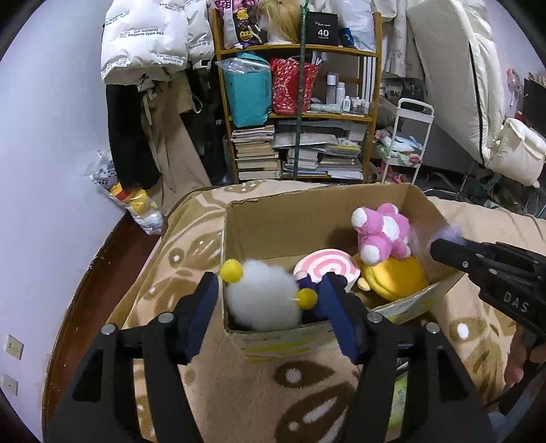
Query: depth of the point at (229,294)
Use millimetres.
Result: Roughly 136 mm from the viewpoint.
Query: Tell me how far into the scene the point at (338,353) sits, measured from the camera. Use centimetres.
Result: It's about 19.3 cm away.
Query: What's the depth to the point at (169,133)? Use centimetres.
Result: 77.4 cm from the camera.
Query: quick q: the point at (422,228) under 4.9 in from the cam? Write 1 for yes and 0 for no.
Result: 0
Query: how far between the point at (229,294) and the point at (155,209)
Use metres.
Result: approx 0.943 m
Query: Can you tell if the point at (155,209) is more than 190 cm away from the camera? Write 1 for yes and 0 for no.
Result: 0
